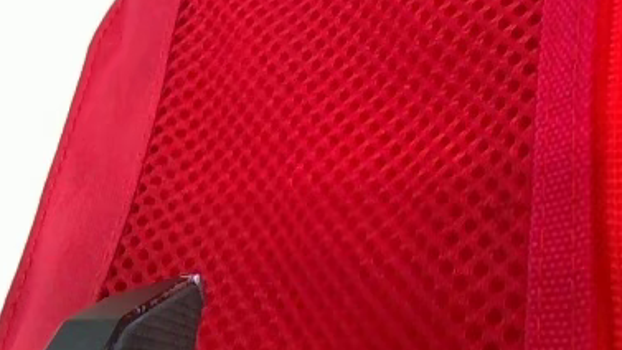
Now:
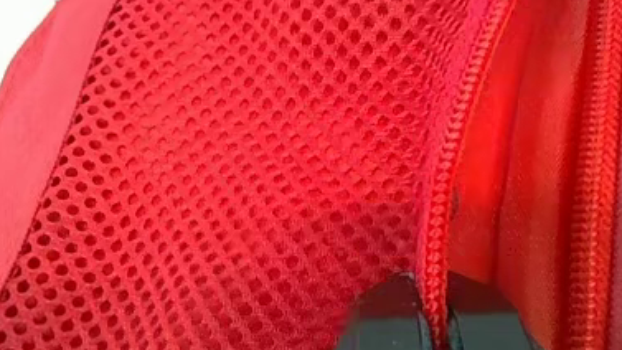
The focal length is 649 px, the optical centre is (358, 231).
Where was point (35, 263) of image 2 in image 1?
[152, 218]
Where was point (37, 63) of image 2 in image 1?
[124, 43]
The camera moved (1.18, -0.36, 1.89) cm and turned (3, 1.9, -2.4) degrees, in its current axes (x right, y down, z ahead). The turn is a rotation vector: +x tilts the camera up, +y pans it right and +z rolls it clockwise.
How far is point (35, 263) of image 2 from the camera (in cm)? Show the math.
Match in image 1: (152, 218)
Lens distortion: small
Corrected for the turn = (152, 218) rotated by (-3, -1.9, 2.4) degrees = (128, 243)
Parallax in x = 128 − 35 = 93 px
Pixels from centre = 128 − 358 = -230 px
Depth = (focal length × move right − pixels from centre × move ahead) ÷ parallax = (649 × 1.18 − (-230) × 1.89) ÷ 93 = (765.82 − (-434.7)) ÷ 93 = 1200.52 ÷ 93 = 12.9 cm
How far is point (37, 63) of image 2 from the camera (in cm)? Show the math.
Match in image 1: (124, 43)
Lens distortion: small
Corrected for the turn = (124, 43) rotated by (-3, -1.9, 2.4) degrees = (110, 67)
Parallax in x = 110 − 37 = 73 px
Pixels from centre = 110 − 358 = -248 px
Depth = (focal length × move right − pixels from centre × move ahead) ÷ parallax = (649 × 1.18 − (-248) × 1.89) ÷ 73 = (765.82 − (-468.72)) ÷ 73 = 1234.54 ÷ 73 = 16.9 cm
